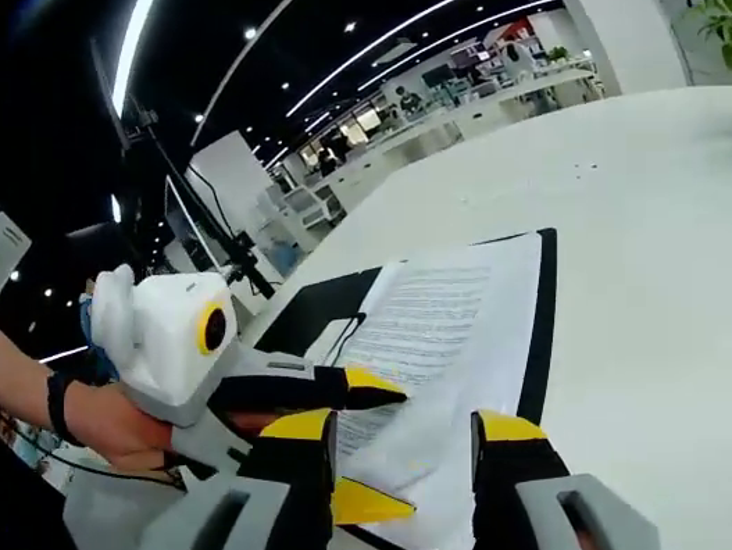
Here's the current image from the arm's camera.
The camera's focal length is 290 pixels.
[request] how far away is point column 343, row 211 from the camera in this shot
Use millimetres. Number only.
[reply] 3380
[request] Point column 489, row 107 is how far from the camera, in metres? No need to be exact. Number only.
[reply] 1.81
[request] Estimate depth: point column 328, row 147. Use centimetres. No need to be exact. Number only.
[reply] 500
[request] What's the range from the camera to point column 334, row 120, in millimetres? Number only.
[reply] 5355
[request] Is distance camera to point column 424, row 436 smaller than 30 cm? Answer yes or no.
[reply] Yes
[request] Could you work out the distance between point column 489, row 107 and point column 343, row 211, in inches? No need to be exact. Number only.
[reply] 80
